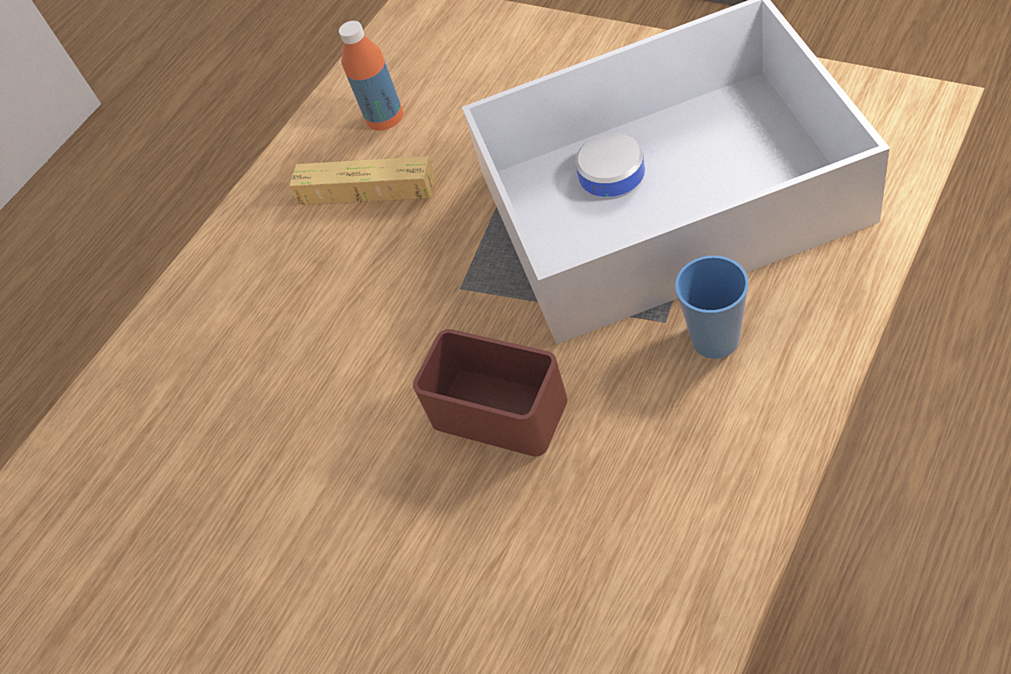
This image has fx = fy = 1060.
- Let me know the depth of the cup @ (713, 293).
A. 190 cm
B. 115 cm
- B
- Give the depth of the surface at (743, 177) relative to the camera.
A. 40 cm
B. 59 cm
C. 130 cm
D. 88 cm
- C
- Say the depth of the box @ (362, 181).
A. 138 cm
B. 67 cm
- A
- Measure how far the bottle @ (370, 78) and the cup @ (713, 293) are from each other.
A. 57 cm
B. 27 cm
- A
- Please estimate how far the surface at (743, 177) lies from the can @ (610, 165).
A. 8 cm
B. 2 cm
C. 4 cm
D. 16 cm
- D
